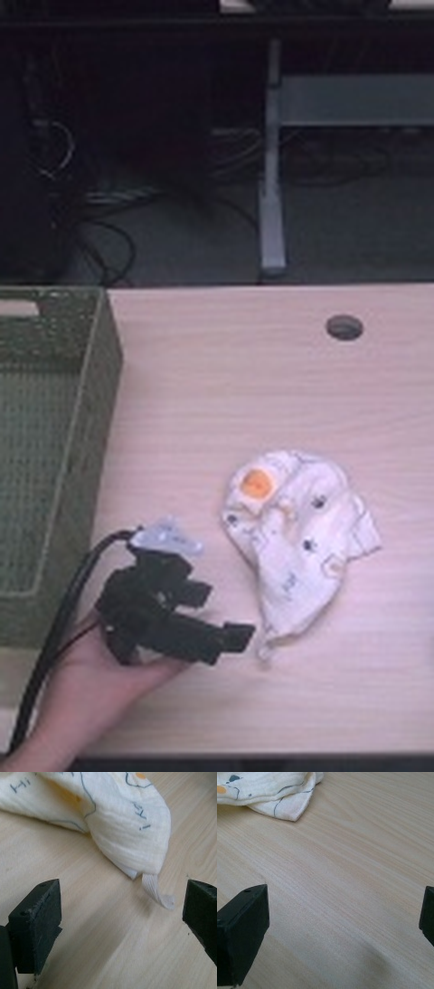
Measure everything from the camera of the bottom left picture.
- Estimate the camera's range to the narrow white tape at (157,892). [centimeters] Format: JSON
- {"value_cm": 14.4}
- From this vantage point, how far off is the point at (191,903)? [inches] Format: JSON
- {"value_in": 3.7}
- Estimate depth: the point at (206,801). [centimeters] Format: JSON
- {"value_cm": 22.9}
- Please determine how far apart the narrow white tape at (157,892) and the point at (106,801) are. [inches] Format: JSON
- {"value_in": 2.9}
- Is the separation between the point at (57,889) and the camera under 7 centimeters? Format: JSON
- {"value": false}
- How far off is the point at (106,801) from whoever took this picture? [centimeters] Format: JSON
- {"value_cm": 11.5}
